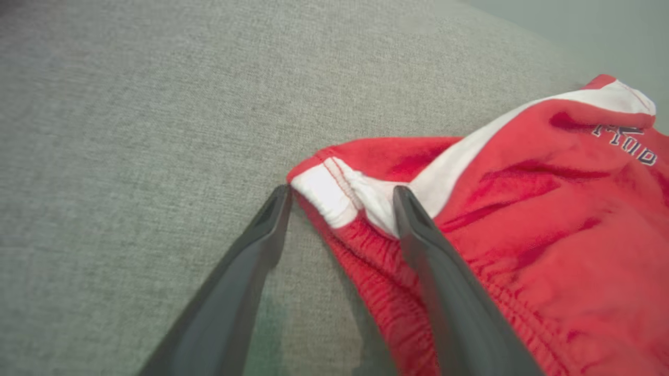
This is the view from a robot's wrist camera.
Which one's nearer, the spot at <421, 357> or the spot at <528, 180>?
Answer: Closer: the spot at <421, 357>
Along the viewing direction, how far away is the spot at <155, 259>? I need it in cm.
Answer: That's 8.6 cm.
depth of the spot at <377, 339>
I need it in cm.
Answer: Around 9.4 cm.
Estimate the camera's range to the spot at <258, 53>. I need it in cm.
Answer: The camera is 13.1 cm from the spot at <258, 53>.
How far does the spot at <100, 274> sit from the spot at <155, 259>? I need it in cm.
Answer: ~1.7 cm
